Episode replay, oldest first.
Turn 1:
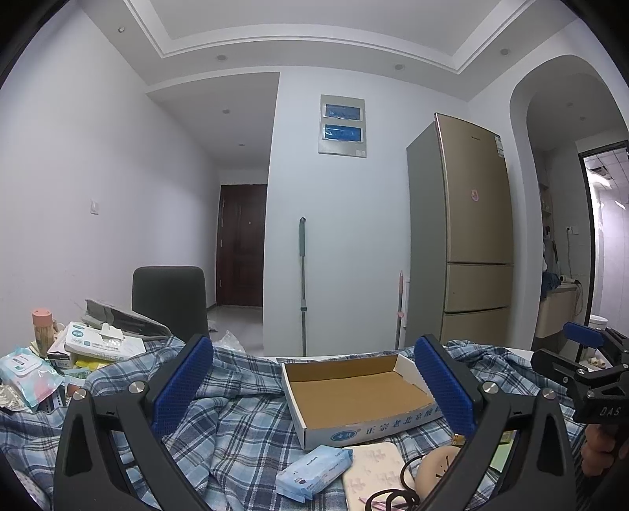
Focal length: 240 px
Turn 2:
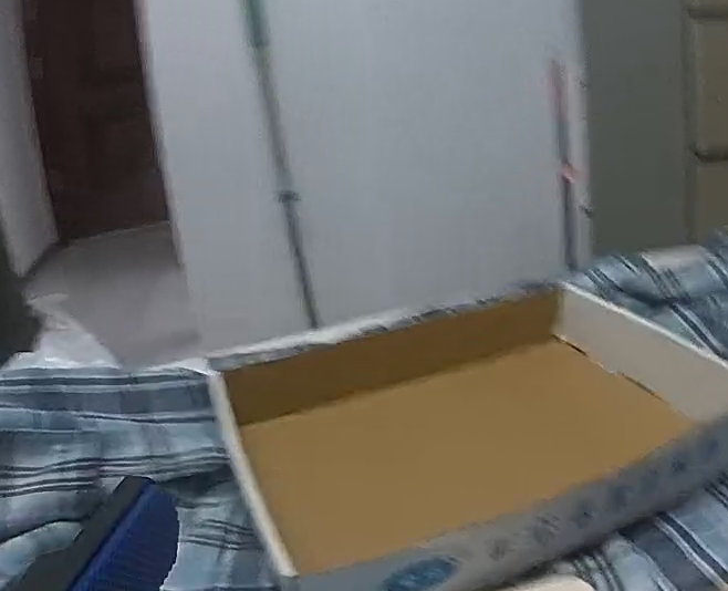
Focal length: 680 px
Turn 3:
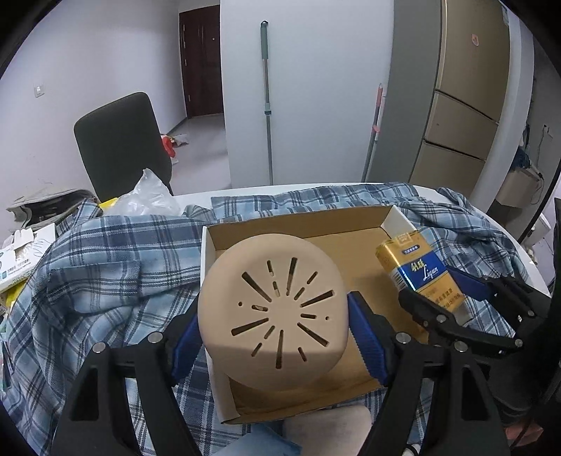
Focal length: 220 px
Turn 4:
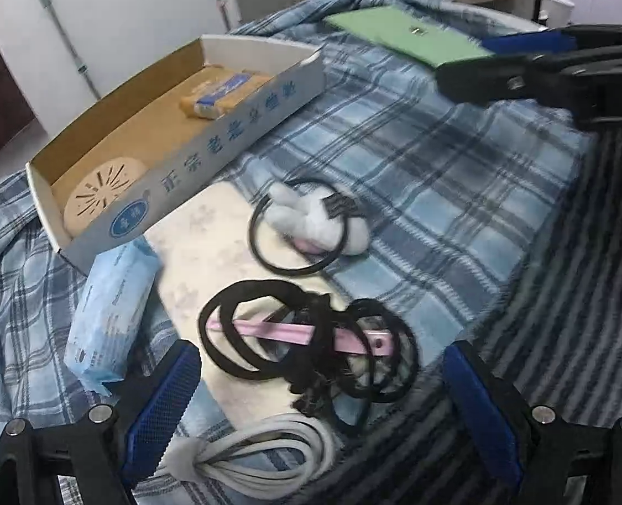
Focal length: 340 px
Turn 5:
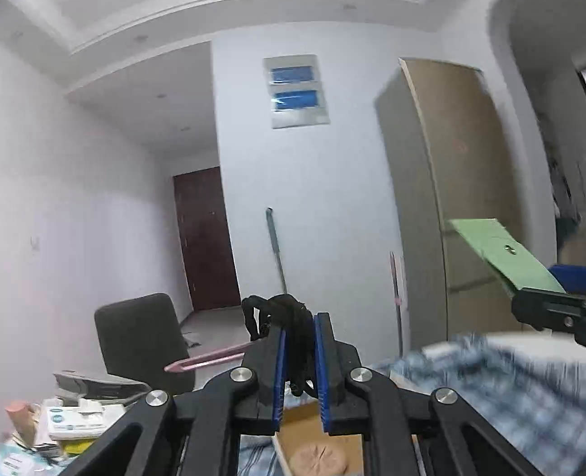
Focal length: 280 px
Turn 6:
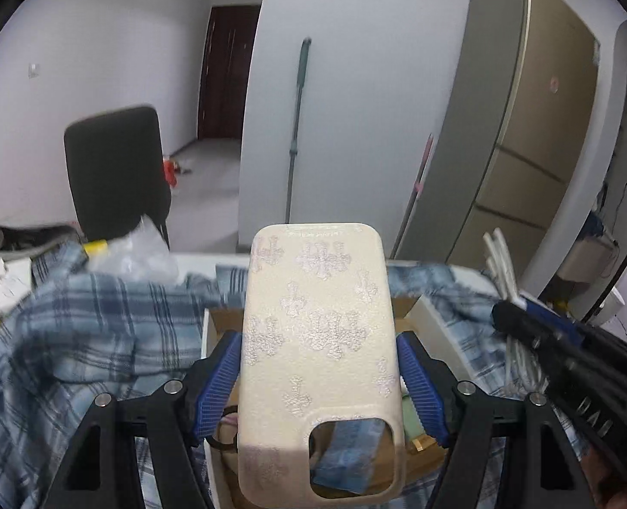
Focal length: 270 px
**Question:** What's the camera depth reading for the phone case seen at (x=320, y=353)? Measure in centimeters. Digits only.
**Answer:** 10.9

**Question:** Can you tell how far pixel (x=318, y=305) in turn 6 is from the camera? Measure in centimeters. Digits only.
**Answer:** 12.1

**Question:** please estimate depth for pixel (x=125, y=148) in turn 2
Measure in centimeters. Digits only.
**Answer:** 385.1

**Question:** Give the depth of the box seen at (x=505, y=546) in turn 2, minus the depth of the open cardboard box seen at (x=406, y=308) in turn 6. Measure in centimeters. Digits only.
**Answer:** -5.3

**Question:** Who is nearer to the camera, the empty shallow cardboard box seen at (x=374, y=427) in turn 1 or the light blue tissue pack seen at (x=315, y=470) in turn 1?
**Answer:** light blue tissue pack

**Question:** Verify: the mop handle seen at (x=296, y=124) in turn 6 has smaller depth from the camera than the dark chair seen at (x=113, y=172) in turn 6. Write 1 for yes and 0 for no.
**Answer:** 0

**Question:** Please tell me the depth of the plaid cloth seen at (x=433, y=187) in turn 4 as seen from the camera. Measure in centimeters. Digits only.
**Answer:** 19.2

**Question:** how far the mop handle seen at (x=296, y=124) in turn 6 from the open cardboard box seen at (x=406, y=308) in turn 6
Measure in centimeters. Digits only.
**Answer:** 105.2

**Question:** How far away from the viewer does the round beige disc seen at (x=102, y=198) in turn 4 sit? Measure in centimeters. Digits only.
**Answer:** 21.6

